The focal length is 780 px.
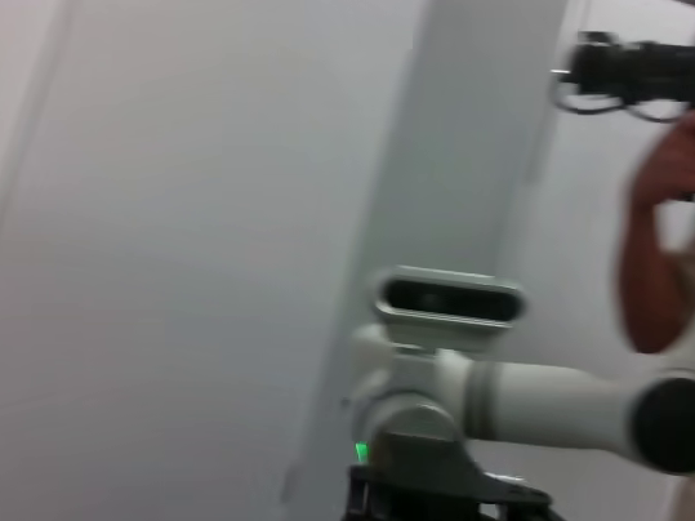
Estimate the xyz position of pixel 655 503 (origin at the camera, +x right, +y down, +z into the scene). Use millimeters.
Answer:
(504, 399, 1308)

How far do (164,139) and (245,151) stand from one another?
9.1 centimetres

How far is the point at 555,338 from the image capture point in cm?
136.1

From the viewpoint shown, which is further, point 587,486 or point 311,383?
point 587,486

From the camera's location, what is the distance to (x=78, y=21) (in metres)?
0.883

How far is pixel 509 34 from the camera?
154.4 centimetres

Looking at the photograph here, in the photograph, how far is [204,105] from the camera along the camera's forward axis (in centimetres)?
88.7

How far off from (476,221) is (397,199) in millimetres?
157

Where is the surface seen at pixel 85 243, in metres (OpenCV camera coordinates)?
(-0.286, -0.019, 0.855)

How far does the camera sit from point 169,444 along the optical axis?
0.840 m

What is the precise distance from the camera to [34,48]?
0.832m

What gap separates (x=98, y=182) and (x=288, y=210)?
0.211 m

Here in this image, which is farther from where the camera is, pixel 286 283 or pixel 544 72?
pixel 544 72

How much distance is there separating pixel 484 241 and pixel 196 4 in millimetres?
725

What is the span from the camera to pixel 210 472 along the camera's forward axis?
2.759 feet

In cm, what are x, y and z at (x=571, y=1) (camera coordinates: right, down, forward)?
(42.0, -48.5, 151.5)

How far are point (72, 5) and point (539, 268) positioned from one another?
0.878 meters

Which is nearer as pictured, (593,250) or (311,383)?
(311,383)

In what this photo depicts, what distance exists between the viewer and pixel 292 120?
89.1 cm

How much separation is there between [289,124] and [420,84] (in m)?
0.736

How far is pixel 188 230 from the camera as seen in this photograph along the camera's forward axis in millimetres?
867
